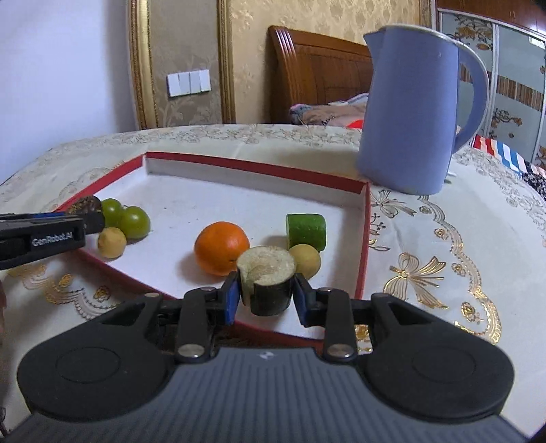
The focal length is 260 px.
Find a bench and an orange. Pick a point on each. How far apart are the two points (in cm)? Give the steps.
Bench: at (460, 238), depth ≈ 22.4 cm
Orange: at (221, 247), depth ≈ 18.0 cm
Gap across the image ≈ 25.2 cm
Depth gap = 22.4 - 18.0 = 4.4 cm
Distance = √(gap across the image² + depth gap²) = √(25.2² + 4.4²) = 25.6 cm
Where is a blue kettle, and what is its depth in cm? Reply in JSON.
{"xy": [416, 109], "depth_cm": 26.3}
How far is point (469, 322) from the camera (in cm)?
14.1
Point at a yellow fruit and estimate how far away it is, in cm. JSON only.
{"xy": [305, 260], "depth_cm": 18.1}
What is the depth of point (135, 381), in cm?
4.1
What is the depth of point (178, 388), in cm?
4.2
